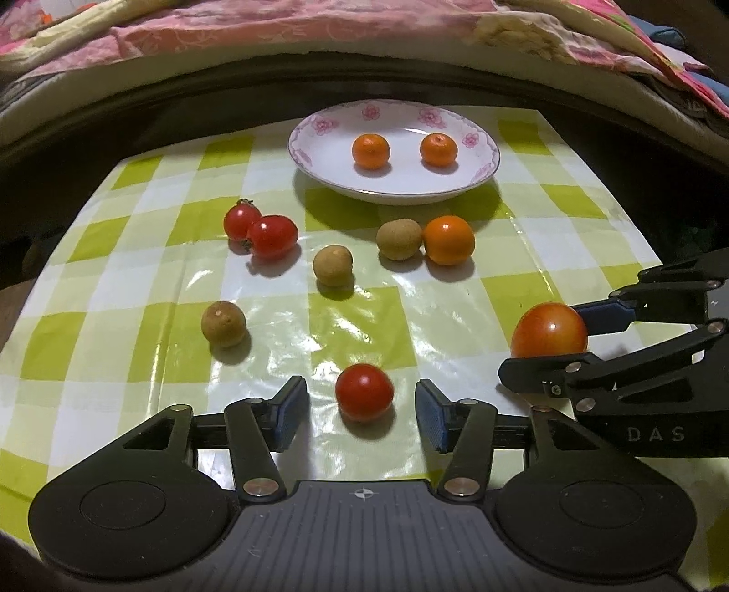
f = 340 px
- If this photo were mirrored horizontally, would the small red tomato seen at [363, 389] appear to the right or left of the large red tomato seen at [550, 329]?
A. right B. left
- A.
- Scanning the image from left to right, is the large red tomato seen at [550, 329] passed before the small red tomato seen at [363, 389]?
A. no B. yes
- A.
